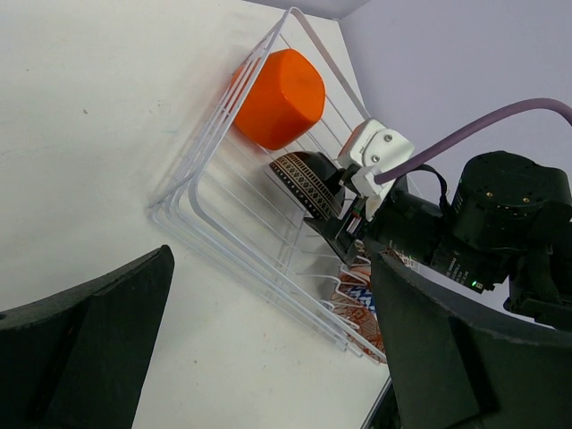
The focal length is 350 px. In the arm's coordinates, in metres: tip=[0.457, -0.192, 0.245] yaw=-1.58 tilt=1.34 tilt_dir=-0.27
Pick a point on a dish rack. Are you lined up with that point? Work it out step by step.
Dish rack: at (223, 205)
Where the gripper would land, going straight down: (81, 295)
Gap right in the picture ≈ 0.139 m
Gap up in the picture ≈ 0.123 m
Picture right, in the arm's axes = (cos(yaw), sin(yaw)) = (cos(-1.58), sin(-1.58)) = (-0.009, -1.000)
Picture up, in the arm's axes = (-sin(yaw), cos(yaw)) = (1.000, -0.009)
Move = gap right × picture right + gap up × picture up = 0.139 × (-0.009, -1.000) + 0.123 × (1.000, -0.009) = (0.122, -0.140) m
Goal = tip + move = (0.457, -0.192) + (0.122, -0.140) = (0.579, -0.332) m
Length of the move = √(0.122² + (-0.140)²) = 0.186 m
Lined up (within 0.02 m)? 0.186 ≥ 0.02, so no
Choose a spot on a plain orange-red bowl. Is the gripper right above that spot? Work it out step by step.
Plain orange-red bowl: at (284, 102)
Where the gripper would land, going straight down: (81, 295)
Gap right in the picture ≈ 0.140 m
Gap up in the picture ≈ 0.225 m
Picture right, in the arm's axes = (cos(yaw), sin(yaw)) = (cos(-1.58), sin(-1.58)) = (-0.009, -1.000)
Picture up, in the arm's axes = (-sin(yaw), cos(yaw)) = (1.000, -0.009)
Move = gap right × picture right + gap up × picture up = 0.140 × (-0.009, -1.000) + 0.225 × (1.000, -0.009) = (0.224, -0.142) m
Goal = tip + move = (0.457, -0.192) + (0.224, -0.142) = (0.681, -0.334) m
Length of the move = √(0.224² + (-0.142)²) = 0.265 m
Lined up (within 0.02 m)? 0.265 ≥ 0.02, so no
